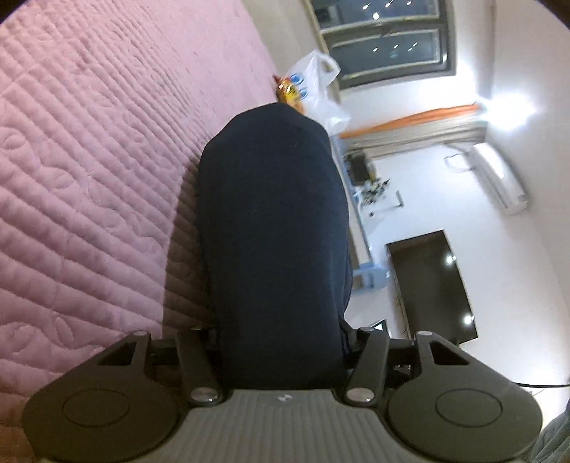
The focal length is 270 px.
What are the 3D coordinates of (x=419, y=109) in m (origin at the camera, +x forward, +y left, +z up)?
(2.185, -1.390, 1.489)

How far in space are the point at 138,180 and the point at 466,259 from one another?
253.8cm

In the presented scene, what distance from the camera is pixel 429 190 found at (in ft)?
7.74

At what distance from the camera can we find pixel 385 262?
225.0 cm

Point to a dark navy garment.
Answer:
(274, 228)

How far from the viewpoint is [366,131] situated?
2.42 meters

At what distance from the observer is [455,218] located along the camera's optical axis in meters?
2.16

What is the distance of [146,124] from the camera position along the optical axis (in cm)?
11.4

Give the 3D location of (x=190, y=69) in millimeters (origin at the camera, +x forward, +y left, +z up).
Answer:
(174, 78, 155)

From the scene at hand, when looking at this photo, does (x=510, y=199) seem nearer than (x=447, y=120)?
Yes

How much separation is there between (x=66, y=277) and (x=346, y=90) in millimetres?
2585

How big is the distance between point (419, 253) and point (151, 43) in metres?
2.35

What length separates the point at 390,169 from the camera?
2.59 meters

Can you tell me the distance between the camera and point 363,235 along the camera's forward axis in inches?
71.40

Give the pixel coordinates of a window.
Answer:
(385, 39)

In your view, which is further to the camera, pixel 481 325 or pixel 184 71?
pixel 481 325

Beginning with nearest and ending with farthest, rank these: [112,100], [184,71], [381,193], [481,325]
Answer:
[112,100], [184,71], [481,325], [381,193]

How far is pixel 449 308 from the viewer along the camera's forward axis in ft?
6.05

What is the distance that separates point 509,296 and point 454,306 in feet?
2.00
